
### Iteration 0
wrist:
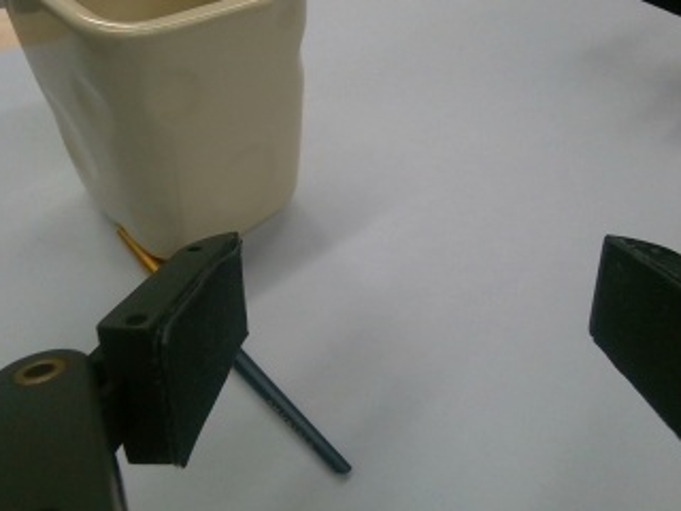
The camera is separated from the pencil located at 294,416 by 17.2 cm.
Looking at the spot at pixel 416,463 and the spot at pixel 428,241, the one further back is the spot at pixel 428,241.

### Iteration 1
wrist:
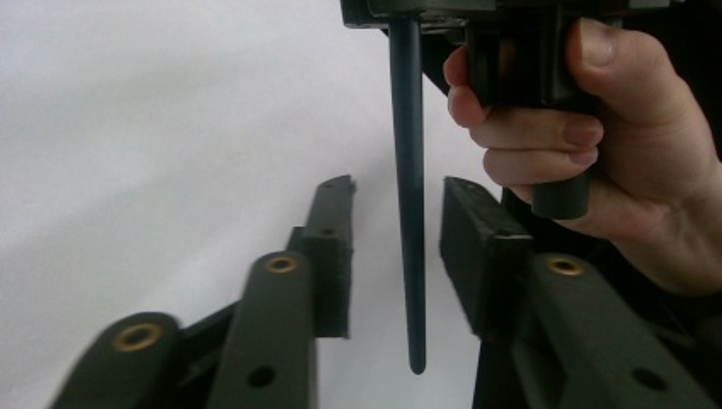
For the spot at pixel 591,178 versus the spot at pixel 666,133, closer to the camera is the spot at pixel 666,133.

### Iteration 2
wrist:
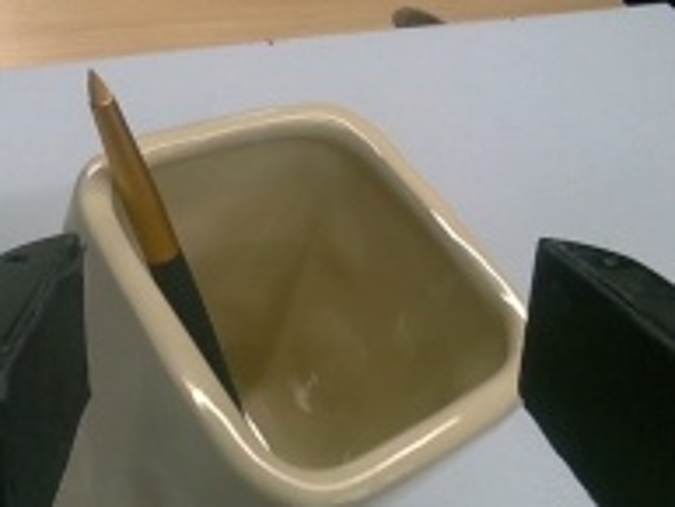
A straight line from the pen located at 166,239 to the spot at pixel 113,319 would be 2.3 cm long.
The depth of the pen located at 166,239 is 14.7 cm.
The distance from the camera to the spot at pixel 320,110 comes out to 17.7 cm.
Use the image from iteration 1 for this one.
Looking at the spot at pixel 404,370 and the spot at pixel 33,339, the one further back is the spot at pixel 404,370.
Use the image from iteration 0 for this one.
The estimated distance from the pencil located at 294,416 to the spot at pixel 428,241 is 11.3 cm.
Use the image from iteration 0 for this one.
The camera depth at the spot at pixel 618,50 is 41.4 cm.
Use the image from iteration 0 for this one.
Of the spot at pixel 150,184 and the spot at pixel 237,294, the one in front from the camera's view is the spot at pixel 237,294.
